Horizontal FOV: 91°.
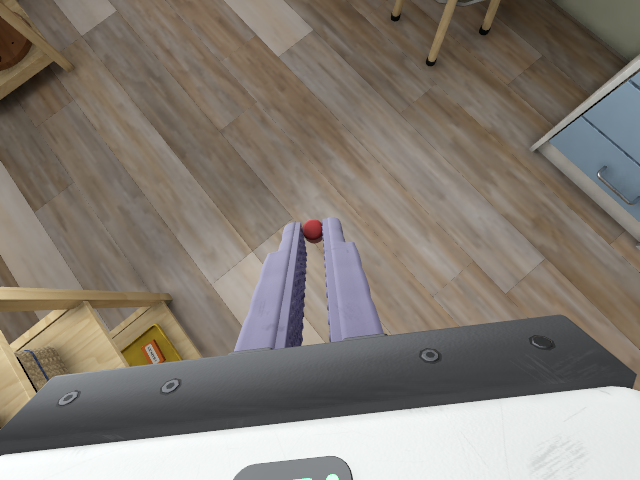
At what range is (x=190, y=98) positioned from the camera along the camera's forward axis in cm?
123.7

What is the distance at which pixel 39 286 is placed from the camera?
113.5cm

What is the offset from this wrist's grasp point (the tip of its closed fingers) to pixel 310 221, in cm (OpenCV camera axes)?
(-0.2, -1.0, -0.6)

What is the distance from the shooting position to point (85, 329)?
2.304ft

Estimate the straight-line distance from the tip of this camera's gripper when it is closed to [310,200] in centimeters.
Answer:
92.9

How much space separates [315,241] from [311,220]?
0.015 metres

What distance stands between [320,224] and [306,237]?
0.040 feet

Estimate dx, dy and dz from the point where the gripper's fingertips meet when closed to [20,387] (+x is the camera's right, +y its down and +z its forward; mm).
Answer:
(-446, 223, 266)

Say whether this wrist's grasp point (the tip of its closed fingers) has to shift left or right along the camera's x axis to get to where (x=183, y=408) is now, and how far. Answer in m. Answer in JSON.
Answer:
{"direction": "left", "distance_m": 0.024}

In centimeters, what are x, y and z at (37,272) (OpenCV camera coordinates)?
(-102.5, 11.8, 114.5)

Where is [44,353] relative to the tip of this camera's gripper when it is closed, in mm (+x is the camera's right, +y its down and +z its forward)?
(-578, 242, 458)

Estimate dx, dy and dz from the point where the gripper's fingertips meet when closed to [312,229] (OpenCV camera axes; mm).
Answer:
(-1, -5, -7)

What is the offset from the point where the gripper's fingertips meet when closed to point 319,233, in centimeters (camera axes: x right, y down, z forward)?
(0.3, -0.2, -0.7)

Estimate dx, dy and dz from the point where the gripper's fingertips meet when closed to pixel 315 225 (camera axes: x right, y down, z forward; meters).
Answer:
(0.001, -0.007, -0.006)

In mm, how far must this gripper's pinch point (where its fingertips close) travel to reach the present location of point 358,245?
887

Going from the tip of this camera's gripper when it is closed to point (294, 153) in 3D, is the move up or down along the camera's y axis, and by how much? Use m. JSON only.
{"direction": "up", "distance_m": 0.317}

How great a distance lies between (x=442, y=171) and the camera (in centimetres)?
111.3

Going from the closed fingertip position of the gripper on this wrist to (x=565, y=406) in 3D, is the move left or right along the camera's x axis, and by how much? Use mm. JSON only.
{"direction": "right", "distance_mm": 46}

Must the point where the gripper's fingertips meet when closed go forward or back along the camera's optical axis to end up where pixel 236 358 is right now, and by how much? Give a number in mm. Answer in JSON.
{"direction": "back", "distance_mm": 131}

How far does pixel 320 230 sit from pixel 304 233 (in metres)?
0.010
